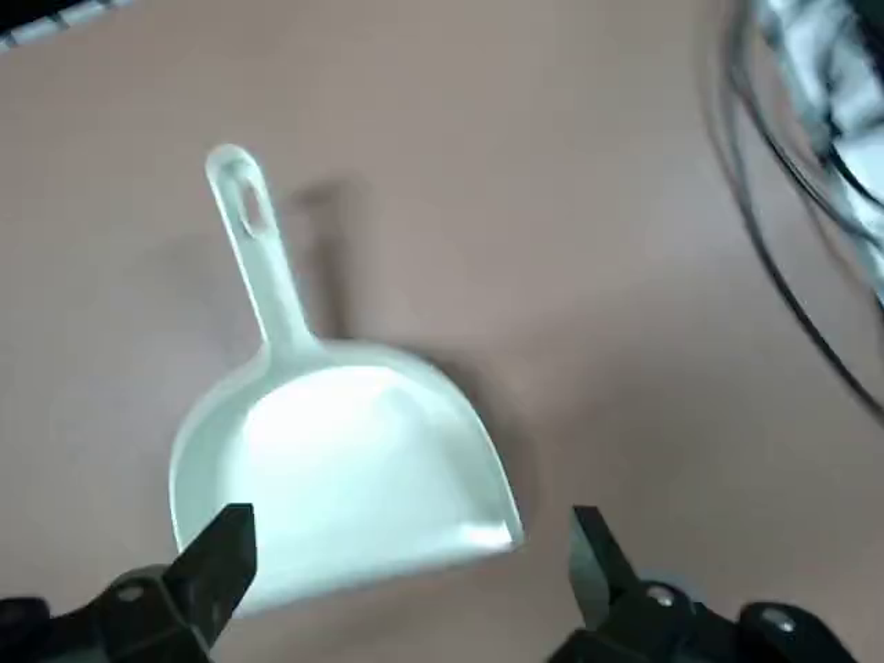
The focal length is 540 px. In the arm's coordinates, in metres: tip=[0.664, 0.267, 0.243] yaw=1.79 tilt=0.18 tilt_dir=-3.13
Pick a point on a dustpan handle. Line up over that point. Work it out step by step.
Dustpan handle: at (238, 183)
Where the gripper would land: (426, 424)
Error right in the image ≈ -0.117 m
Error up in the image ≈ 0.156 m
Image right, in the arm's axes = (cos(yaw), sin(yaw)) = (cos(1.79), sin(1.79)) = (-0.217, 0.976)
Image up, in the arm's axes = (-sin(yaw), cos(yaw)) = (-0.976, -0.217)
Move = error right * image right + error up * image up = -0.117 * (-0.217, 0.976) + 0.156 * (-0.976, -0.217) = (-0.127, -0.148) m
Target = tip + move = (0.664, 0.267) + (-0.127, -0.148) = (0.537, 0.119) m
Distance to move = sqrt((-0.127)^2 + (-0.148)^2) = 0.195 m
Already lined up (within 0.02 m)? 0.195 >= 0.02, so no
